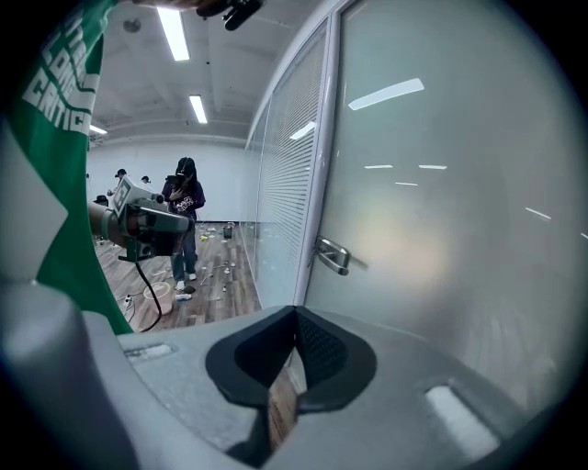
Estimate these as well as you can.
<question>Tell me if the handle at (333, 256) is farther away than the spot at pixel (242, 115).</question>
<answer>No</answer>
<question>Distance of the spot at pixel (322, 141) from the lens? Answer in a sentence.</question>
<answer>The spot at pixel (322, 141) is at a depth of 44.4 centimetres.</answer>
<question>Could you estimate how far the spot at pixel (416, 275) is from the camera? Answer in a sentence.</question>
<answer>The range from the camera to the spot at pixel (416, 275) is 22.1 centimetres.</answer>
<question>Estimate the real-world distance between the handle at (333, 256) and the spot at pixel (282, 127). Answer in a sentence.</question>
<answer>A straight line from the handle at (333, 256) to the spot at pixel (282, 127) would be 92.6 centimetres long.</answer>
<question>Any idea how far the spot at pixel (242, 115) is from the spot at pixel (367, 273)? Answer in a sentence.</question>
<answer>The distance of the spot at pixel (242, 115) from the spot at pixel (367, 273) is about 463.4 centimetres.</answer>
